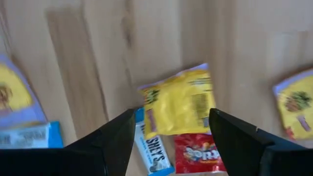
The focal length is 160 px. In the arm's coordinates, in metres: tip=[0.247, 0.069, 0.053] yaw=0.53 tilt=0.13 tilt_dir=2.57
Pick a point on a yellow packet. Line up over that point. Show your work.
Yellow packet: at (180, 101)
Spot straight below the gripper: (173, 97)
Gap right in the picture ~ 0.007 m
Gap up in the picture ~ -0.004 m
Picture right, in the arm's axes = (cos(yaw), sin(yaw)) = (cos(0.53), sin(0.53)) = (0.863, 0.506)
Picture up, in the arm's axes = (-sin(yaw), cos(yaw)) = (-0.506, 0.863)
Move = gap right * picture right + gap up * picture up = 0.007 * (0.863, 0.506) + (-0.004) * (-0.506, 0.863) = (0.008, 0.000) m
Target = tip + move = (0.247, 0.069) + (0.008, 0.000) = (0.255, 0.069) m
Length of the move = sqrt(0.008**2 + 0.000**2) = 0.008 m
Lined up before the move (within 0.02 m)? 0.008 < 0.02, so yes
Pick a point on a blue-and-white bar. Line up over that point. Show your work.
Blue-and-white bar: at (152, 149)
Spot straight below the gripper: (173, 97)
Gap right in the picture ~ -0.022 m
Gap up in the picture ~ -0.068 m
Picture right, in the arm's axes = (cos(yaw), sin(yaw)) = (cos(0.53), sin(0.53)) = (0.863, 0.506)
Picture up, in the arm's axes = (-sin(yaw), cos(yaw)) = (-0.506, 0.863)
Move = gap right * picture right + gap up * picture up = -0.022 * (0.863, 0.506) + (-0.068) * (-0.506, 0.863) = (0.015, -0.070) m
Target = tip + move = (0.247, 0.069) + (0.015, -0.070) = (0.262, -0.001) m
Length of the move = sqrt(0.015**2 + (-0.070)**2) = 0.072 m
Lined up before the move (within 0.02 m)? 0.072 >= 0.02, so no
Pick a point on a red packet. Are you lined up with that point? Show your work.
Red packet: at (199, 152)
Spot straight below the gripper: (173, 97)
Gap right in the picture ~ 0.031 m
Gap up in the picture ~ -0.068 m
Picture right, in the arm's axes = (cos(yaw), sin(yaw)) = (cos(0.53), sin(0.53)) = (0.863, 0.506)
Picture up, in the arm's axes = (-sin(yaw), cos(yaw)) = (-0.506, 0.863)
Move = gap right * picture right + gap up * picture up = 0.031 * (0.863, 0.506) + (-0.068) * (-0.506, 0.863) = (0.061, -0.043) m
Target = tip + move = (0.247, 0.069) + (0.061, -0.043) = (0.308, 0.026) m
Length of the move = sqrt(0.061**2 + (-0.043)**2) = 0.075 m
Lined up (within 0.02 m)? 0.075 >= 0.02, so no
